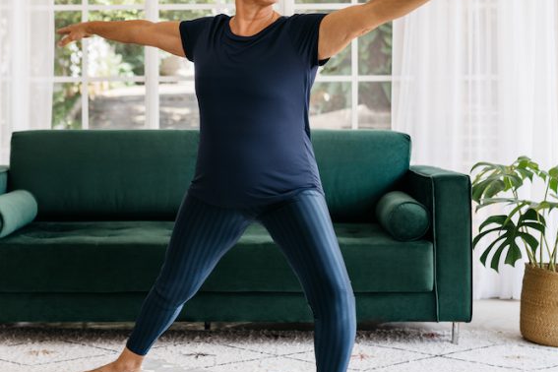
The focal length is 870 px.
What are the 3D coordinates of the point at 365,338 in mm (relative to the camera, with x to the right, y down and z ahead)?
(357, 631, 3640)

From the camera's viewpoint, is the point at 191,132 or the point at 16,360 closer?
the point at 16,360

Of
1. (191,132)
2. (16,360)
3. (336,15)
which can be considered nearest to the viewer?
(336,15)

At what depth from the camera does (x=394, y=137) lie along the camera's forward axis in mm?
4166

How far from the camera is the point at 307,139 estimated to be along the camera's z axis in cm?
241

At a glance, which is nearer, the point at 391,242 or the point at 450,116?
the point at 391,242

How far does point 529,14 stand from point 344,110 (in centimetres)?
106

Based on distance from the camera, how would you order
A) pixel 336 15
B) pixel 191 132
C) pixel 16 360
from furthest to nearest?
pixel 191 132 > pixel 16 360 > pixel 336 15

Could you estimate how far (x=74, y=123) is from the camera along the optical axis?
4.70 meters

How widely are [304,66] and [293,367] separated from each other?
4.24 feet

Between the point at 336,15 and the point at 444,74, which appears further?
the point at 444,74

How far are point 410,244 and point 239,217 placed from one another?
1214mm

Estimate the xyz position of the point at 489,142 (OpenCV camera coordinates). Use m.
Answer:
(1.08, -0.23, 4.54)

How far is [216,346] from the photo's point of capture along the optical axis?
11.3 ft

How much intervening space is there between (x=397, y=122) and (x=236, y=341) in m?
1.62

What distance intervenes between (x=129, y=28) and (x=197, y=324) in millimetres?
1644

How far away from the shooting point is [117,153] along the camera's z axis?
13.4 feet

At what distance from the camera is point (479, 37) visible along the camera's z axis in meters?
4.53

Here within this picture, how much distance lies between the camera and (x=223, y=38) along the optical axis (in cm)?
241

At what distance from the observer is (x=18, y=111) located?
445 cm

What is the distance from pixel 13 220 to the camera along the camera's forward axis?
11.5 ft

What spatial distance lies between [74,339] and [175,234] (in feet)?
4.17

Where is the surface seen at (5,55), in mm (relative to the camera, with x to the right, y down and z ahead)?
(-1432, -683, 4454)
